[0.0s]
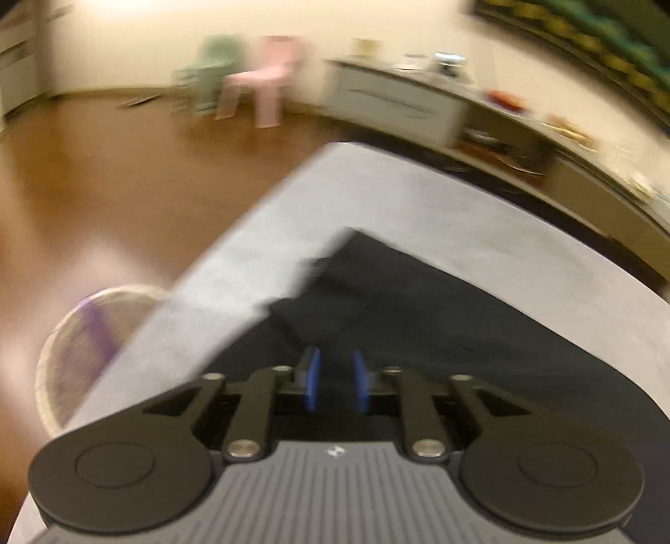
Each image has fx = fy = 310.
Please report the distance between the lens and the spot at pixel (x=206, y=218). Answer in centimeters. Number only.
108.3
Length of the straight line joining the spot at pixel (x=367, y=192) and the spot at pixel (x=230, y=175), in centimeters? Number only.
111.1
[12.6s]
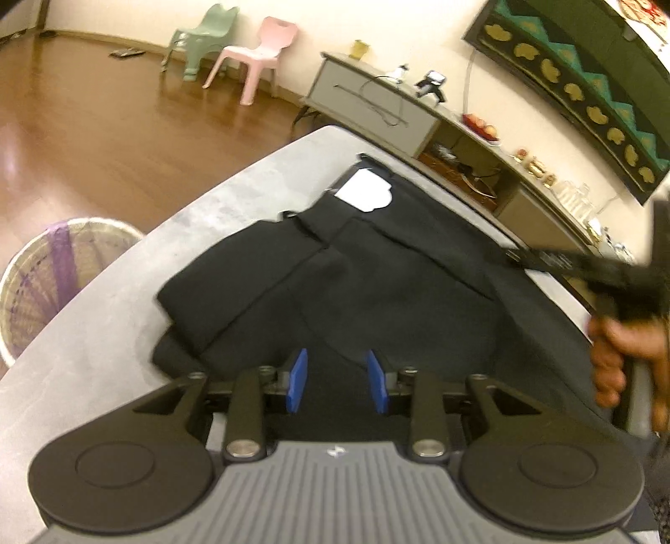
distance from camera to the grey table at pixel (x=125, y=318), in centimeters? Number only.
16.1
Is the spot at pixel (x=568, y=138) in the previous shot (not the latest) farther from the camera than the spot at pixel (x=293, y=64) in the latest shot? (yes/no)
No
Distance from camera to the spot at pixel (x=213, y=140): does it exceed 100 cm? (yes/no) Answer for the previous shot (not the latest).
Yes
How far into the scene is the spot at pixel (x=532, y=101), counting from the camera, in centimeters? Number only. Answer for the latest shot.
126.0
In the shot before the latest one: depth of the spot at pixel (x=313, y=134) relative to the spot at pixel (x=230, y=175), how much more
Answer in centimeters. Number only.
36.7
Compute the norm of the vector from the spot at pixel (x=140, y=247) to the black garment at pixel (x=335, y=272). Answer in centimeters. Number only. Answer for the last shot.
15.0
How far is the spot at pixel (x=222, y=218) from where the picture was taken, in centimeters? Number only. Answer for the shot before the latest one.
109.2
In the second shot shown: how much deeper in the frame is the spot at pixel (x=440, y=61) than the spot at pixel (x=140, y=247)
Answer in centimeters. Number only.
113.4
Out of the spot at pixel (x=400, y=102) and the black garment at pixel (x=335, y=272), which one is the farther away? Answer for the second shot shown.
spot at pixel (x=400, y=102)
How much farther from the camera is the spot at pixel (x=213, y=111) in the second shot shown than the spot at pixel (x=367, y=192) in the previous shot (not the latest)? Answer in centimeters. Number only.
101.4
